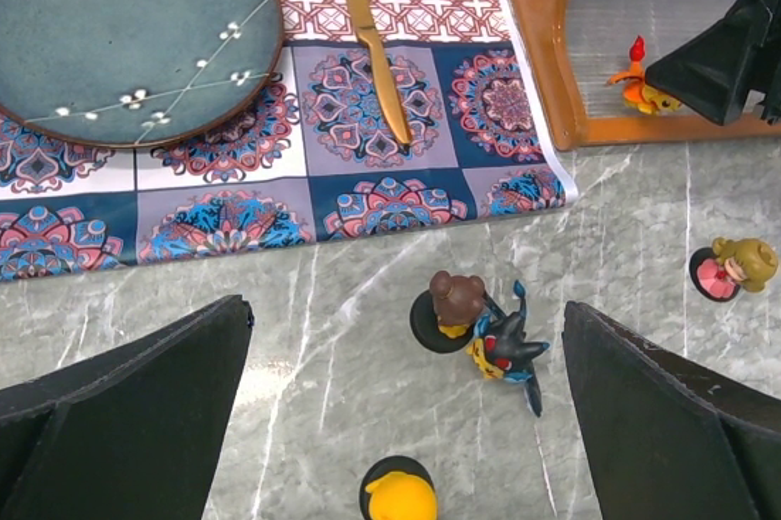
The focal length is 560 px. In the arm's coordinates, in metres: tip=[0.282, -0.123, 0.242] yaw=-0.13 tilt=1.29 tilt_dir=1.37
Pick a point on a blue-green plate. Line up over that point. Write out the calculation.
Blue-green plate: at (128, 23)
Going straight down, the gripper lands at: (339, 408)
Error right in the image ≈ -0.176 m
Error up in the image ≈ 0.266 m
Image right, in the arm's axes = (cos(yaw), sin(yaw)) = (cos(-0.13), sin(-0.13)) = (0.992, -0.130)
Image up, in the arm's axes = (-sin(yaw), cos(yaw)) = (0.130, 0.992)
Move = error right · image right + error up · image up = -0.176 · (0.992, -0.130) + 0.266 · (0.130, 0.992) = (-0.140, 0.287) m
Goal = tip + move = (0.282, -0.123) + (-0.140, 0.287) = (0.142, 0.164) m
Distance to move = √((-0.140)² + 0.287²) = 0.319 m
Lined up already (within 0.02 m)? 0.319 ≥ 0.02, so no
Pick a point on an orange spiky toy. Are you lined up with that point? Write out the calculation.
Orange spiky toy: at (638, 94)
Going straight down, the gripper lands at: (339, 408)
Error right in the image ≈ 0.218 m
Error up in the image ≈ 0.245 m
Image right, in the arm's axes = (cos(yaw), sin(yaw)) = (cos(-0.13), sin(-0.13)) = (0.992, -0.130)
Image up, in the arm's axes = (-sin(yaw), cos(yaw)) = (0.130, 0.992)
Move = error right · image right + error up · image up = 0.218 · (0.992, -0.130) + 0.245 · (0.130, 0.992) = (0.248, 0.215) m
Goal = tip + move = (0.282, -0.123) + (0.248, 0.215) = (0.530, 0.092) m
Distance to move = √(0.248² + 0.215²) = 0.328 m
Lined up (within 0.02 m)? 0.328 ≥ 0.02, so no
